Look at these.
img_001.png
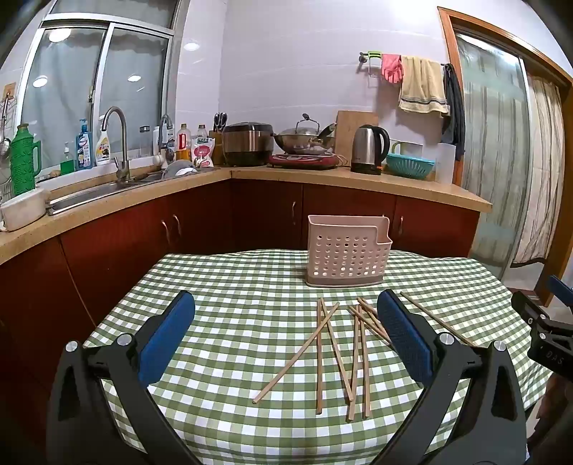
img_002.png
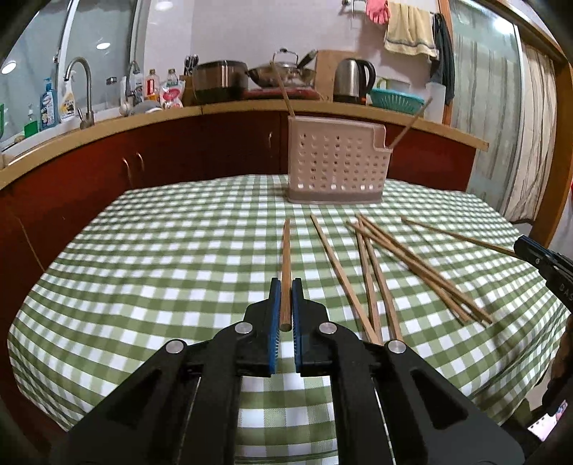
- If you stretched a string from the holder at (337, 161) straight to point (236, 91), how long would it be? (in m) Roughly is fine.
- 0.86 metres
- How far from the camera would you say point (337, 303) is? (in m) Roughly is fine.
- 0.20 metres
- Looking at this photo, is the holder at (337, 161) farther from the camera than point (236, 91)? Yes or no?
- no
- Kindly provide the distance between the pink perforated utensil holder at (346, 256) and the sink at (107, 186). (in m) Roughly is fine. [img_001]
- 1.06 metres
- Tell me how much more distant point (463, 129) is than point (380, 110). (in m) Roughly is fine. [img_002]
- 0.47 metres
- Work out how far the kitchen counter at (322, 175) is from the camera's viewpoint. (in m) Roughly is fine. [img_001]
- 0.83 metres
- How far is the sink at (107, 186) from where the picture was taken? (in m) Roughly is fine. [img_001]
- 0.77 metres
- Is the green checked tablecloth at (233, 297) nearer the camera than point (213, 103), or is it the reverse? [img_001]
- the green checked tablecloth at (233, 297)
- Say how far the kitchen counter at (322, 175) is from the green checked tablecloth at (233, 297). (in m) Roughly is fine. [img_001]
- 0.58 metres
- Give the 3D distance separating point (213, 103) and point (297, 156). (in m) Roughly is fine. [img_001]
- 1.03 metres
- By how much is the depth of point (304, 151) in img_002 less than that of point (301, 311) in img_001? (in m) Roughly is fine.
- 0.07 metres
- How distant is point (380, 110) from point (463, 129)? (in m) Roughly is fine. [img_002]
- 1.12 metres
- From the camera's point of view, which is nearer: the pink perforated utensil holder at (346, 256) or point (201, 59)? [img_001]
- the pink perforated utensil holder at (346, 256)
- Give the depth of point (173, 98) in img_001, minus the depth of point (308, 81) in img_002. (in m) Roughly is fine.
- 0.28 metres
